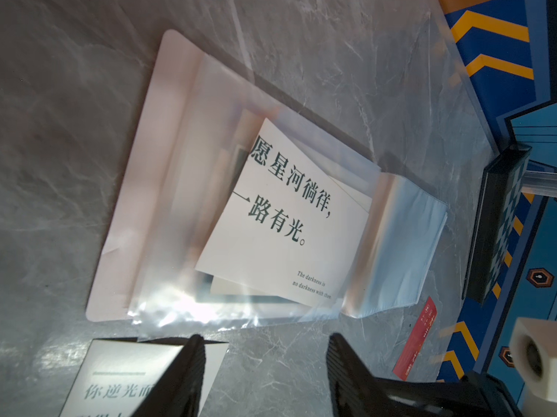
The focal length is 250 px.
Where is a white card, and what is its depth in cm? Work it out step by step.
Pixel: (289, 257)
Edges: (261, 290), (319, 168)
Span in pixels = √((319 - 261)² + (290 - 168)²) = 135 px
Real span ≈ 9.3 cm
Depth = focal length × real span / span in pixels = 250 × 9.3 / 135 = 17.2 cm
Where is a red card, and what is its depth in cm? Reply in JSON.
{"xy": [412, 348], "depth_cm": 46.7}
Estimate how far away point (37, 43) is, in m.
0.10
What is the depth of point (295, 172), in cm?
17.1
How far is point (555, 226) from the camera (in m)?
0.61
